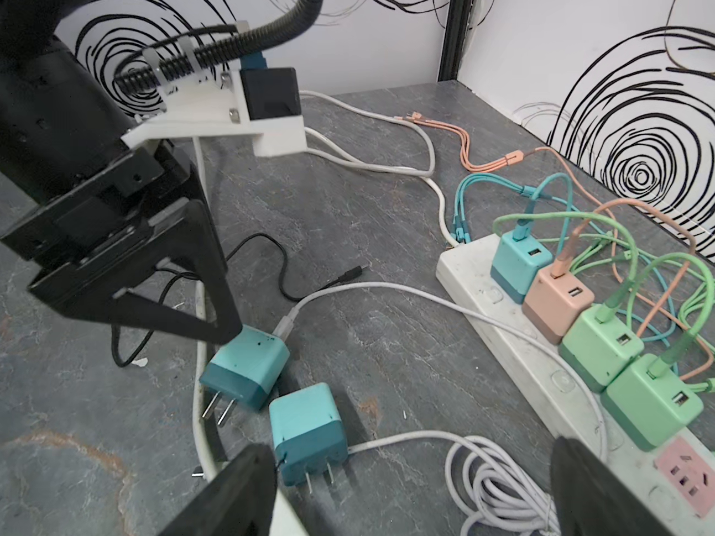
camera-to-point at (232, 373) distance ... 0.27 meters.
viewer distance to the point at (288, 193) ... 0.44 meters.
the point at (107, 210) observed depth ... 0.19 meters.
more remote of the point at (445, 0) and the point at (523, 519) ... The point at (445, 0).
